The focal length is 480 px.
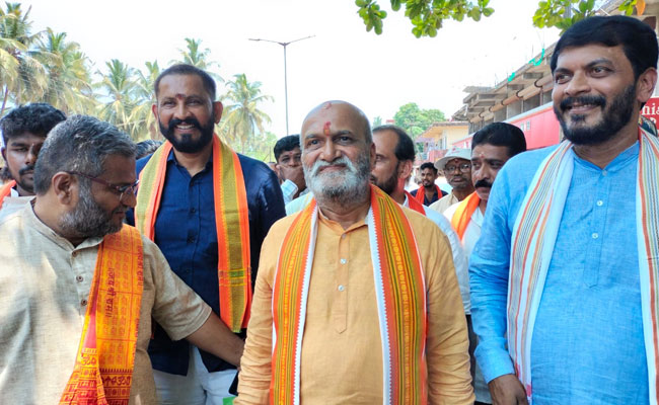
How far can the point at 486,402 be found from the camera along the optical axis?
9.87 feet

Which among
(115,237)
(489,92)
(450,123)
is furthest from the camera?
(450,123)

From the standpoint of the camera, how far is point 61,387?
184 centimetres

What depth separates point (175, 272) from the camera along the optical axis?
2576 mm

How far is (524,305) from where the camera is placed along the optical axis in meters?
1.87

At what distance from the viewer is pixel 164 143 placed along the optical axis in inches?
117

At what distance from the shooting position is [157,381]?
2.60m

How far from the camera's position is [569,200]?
6.16 feet

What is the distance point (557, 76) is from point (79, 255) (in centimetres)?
213

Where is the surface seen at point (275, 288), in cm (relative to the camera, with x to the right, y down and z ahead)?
(-23, 37, 203)

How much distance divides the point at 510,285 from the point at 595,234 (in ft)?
1.31

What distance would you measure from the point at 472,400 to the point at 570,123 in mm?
1161

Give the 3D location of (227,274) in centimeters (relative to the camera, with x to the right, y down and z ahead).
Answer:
(-56, 40, 259)

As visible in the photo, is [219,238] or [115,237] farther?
[219,238]

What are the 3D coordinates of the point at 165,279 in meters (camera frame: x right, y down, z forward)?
(-0.79, 0.37, 2.30)

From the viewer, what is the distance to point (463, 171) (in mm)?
5082

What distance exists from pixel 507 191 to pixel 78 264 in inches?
73.2

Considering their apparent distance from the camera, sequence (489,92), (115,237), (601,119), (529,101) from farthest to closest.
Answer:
(489,92) → (529,101) → (115,237) → (601,119)

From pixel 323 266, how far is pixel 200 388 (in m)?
1.22

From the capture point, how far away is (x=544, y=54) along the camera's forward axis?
47.8 ft

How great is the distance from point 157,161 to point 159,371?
3.89 feet

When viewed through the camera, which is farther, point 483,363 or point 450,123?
point 450,123

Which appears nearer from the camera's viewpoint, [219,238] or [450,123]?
[219,238]
